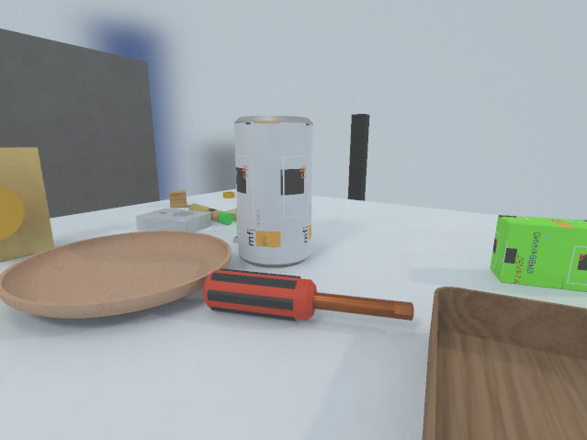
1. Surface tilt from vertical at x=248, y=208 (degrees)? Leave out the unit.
0
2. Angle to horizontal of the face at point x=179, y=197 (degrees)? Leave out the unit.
89
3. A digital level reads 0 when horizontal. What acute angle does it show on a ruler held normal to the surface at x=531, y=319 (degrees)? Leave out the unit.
0
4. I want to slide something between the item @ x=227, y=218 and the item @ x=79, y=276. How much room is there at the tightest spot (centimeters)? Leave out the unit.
10
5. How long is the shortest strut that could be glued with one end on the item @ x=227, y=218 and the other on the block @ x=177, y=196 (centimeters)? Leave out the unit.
3
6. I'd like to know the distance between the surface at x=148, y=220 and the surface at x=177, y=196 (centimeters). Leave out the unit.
14
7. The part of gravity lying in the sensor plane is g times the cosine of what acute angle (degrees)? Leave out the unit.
13
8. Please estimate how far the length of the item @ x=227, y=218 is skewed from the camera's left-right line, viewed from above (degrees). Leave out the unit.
47
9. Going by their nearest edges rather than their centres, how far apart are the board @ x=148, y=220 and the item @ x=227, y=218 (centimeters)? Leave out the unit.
1
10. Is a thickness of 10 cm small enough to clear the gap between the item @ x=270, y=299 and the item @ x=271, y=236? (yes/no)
No.
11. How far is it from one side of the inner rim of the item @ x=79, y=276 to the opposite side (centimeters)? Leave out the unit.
14
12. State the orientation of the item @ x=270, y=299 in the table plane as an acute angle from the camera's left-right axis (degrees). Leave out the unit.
13
